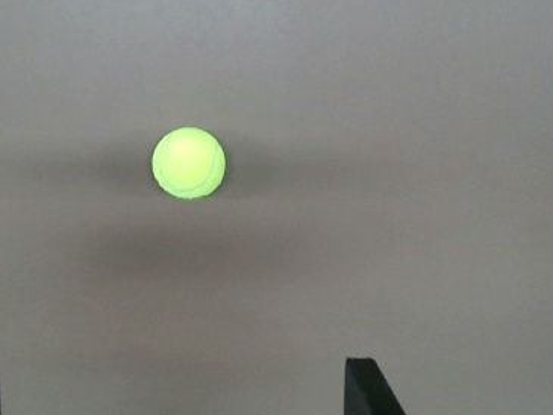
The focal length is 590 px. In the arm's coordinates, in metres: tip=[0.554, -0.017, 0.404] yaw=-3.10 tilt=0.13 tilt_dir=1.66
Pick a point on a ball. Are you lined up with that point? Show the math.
Ball: at (187, 158)
Spot straight below the gripper: (195, 135)
Gap right in the picture ≈ -0.008 m
Gap up in the picture ≈ -0.018 m
Picture right, in the arm's axes = (cos(yaw), sin(yaw)) = (cos(-3.10), sin(-3.10)) = (-0.999, -0.042)
Picture up, in the arm's axes = (-sin(yaw), cos(yaw)) = (0.042, -0.999)
Move = gap right × picture right + gap up × picture up = -0.008 × (-0.999, -0.042) + (-0.018) × (0.042, -0.999) = (0.007, 0.018) m
Target = tip + move = (0.554, -0.017) + (0.007, 0.018) = (0.561, 0.001) m
Distance to move = √(0.007² + 0.018²) = 0.019 m
Lined up (within 0.02 m)? 0.019 < 0.02, so yes
